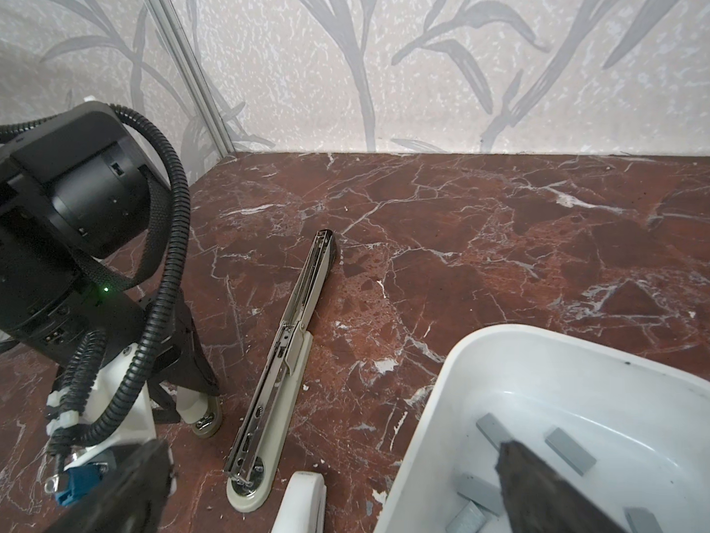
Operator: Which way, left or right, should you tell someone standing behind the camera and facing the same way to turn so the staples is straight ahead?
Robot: Right
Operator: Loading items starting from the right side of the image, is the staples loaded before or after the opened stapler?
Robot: Before
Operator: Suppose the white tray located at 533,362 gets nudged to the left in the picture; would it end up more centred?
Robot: Yes
